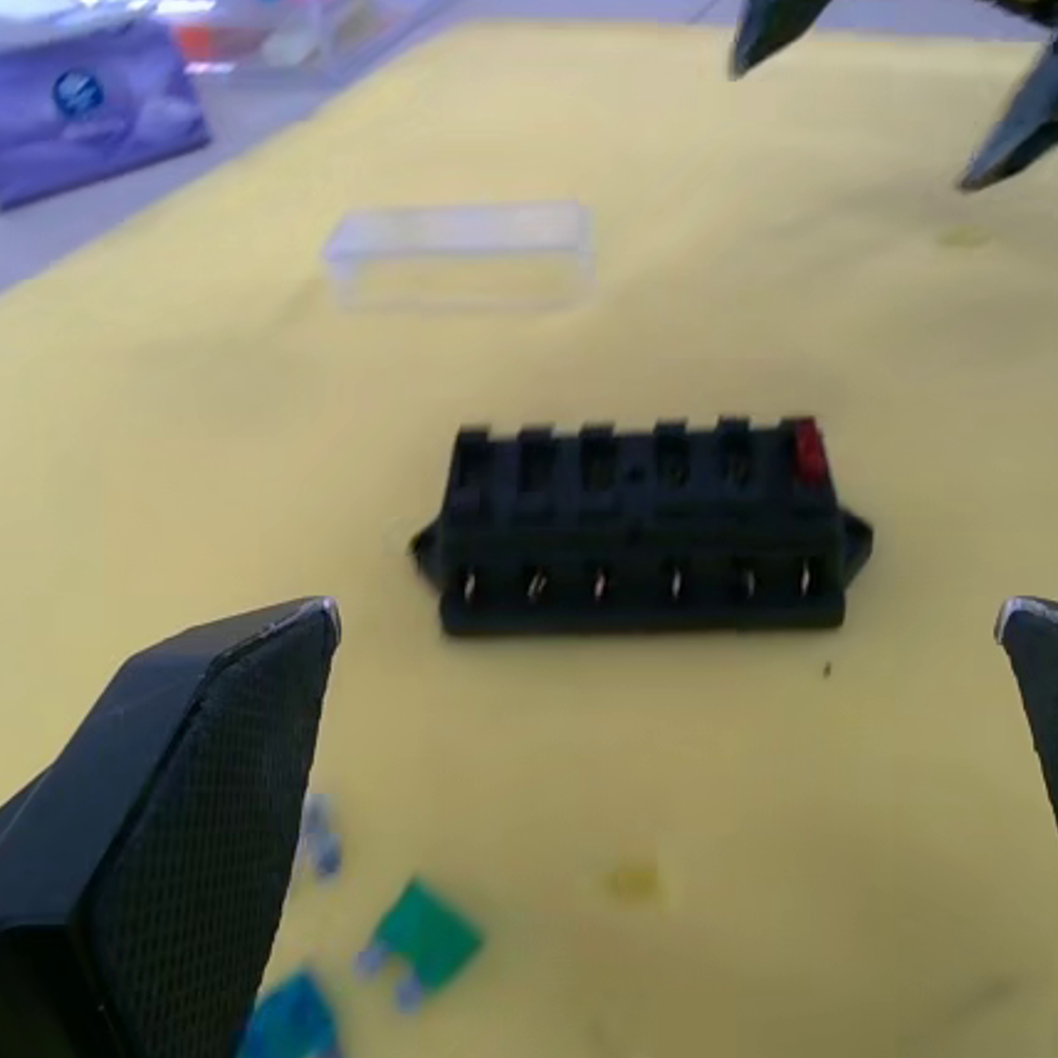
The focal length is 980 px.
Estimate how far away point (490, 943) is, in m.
0.173
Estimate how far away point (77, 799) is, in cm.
6.2
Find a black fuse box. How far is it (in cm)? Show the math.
Position in the image: (596, 530)
Edge pixels: (640, 433), (644, 630)
Span in the image = √((644 − 640)² + (630 − 433)²) = 197 px
Physical span ≈ 4.8 cm
Depth = focal length × physical span ÷ span in the image = 980 × 4.8 ÷ 197 = 23.9 cm
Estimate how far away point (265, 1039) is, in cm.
16.3
